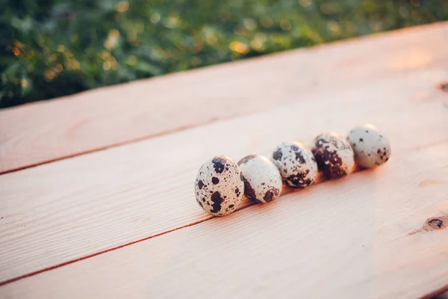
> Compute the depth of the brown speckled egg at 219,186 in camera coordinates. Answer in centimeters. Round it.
Roughly 33 cm from the viewpoint.
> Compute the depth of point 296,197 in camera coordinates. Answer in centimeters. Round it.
Roughly 36 cm from the viewpoint.
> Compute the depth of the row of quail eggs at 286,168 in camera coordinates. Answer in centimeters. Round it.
Roughly 35 cm from the viewpoint.
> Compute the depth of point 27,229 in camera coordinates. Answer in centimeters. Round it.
Roughly 34 cm from the viewpoint.
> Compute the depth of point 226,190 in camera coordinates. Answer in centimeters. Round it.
Roughly 33 cm from the viewpoint.
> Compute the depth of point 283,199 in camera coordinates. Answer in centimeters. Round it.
Roughly 36 cm from the viewpoint.
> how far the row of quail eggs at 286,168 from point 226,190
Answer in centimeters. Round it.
I get 4 cm.
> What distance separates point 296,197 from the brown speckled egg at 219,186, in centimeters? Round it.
Looks like 5 cm.
